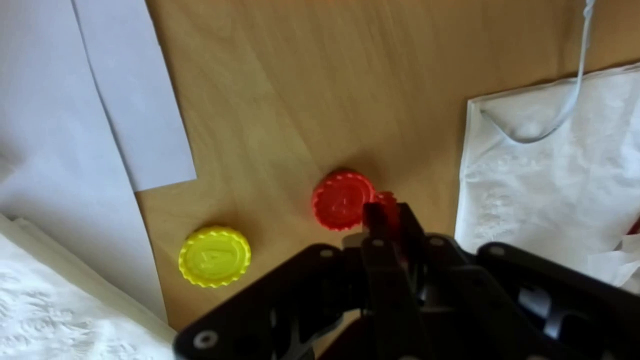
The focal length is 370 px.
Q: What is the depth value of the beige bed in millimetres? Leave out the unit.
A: beige bed not visible
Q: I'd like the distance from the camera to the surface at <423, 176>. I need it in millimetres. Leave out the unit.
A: 185
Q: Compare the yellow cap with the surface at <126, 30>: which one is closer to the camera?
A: surface at <126, 30>
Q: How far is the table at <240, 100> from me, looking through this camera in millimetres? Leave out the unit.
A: 143
